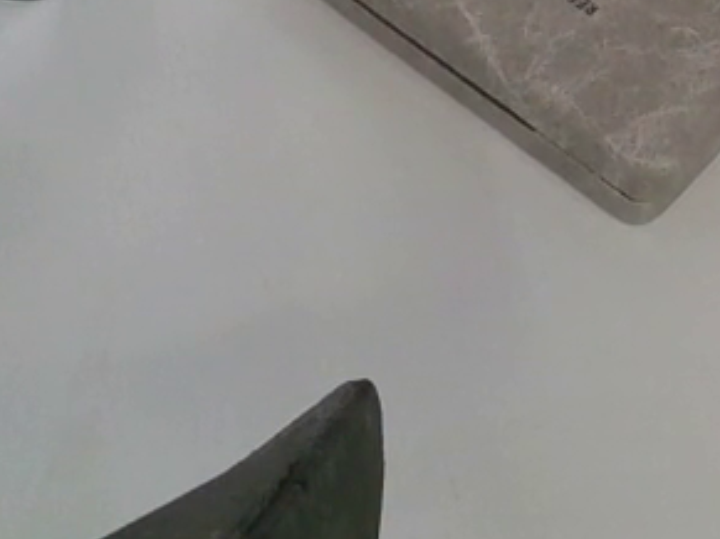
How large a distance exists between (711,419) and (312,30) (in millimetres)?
174

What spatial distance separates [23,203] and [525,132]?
0.476 feet

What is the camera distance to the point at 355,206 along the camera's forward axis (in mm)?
320

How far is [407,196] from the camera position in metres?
0.320

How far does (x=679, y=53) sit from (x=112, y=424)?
0.184 meters

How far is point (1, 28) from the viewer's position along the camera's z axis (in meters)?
0.360

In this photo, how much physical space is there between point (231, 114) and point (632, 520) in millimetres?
170

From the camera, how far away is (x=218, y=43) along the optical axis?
350mm

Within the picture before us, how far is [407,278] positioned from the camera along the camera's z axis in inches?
12.14

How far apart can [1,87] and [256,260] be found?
0.099 m

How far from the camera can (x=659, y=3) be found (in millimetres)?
303

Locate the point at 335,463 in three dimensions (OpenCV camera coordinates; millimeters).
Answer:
(-2, 21, 120)

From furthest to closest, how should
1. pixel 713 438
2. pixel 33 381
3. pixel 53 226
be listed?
pixel 53 226, pixel 33 381, pixel 713 438

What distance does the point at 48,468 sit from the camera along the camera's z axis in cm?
29.3

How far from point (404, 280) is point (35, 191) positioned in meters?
0.110

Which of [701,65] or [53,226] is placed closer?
[701,65]

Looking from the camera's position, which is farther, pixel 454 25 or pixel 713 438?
pixel 454 25

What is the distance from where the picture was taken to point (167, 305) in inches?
12.25

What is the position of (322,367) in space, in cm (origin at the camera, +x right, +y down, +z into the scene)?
(-0.9, 2.7, 29.8)

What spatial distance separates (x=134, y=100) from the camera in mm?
344

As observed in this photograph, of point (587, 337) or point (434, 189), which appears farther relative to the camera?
point (434, 189)

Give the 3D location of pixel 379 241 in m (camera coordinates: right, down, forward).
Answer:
(0.007, -0.008, 0.314)

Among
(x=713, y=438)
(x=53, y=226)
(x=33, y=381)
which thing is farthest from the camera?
(x=53, y=226)
